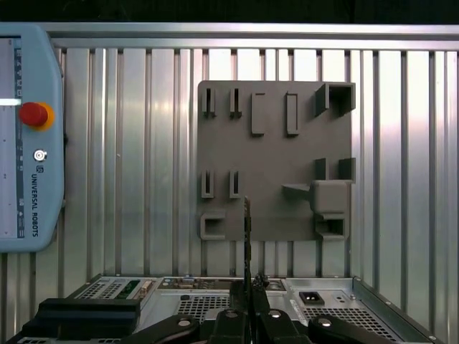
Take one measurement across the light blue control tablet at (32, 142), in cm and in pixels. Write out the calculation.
Physical span ~ 28.8 cm
Endpoints: (32, 24), (32, 251)
Apparent span = 251 - 24 = 227 px
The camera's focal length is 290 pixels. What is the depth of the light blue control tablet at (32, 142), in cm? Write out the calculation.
Depth = focal length * physical span / apparent span = 290 * 28.8 / 227 = 36.8 cm
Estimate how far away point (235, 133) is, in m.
0.383
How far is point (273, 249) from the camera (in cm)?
39.0
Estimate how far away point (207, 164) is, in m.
0.383
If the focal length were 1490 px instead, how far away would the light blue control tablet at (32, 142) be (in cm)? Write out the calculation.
Depth = focal length * physical span / apparent span = 1490 * 28.8 / 227 = 189.0 cm
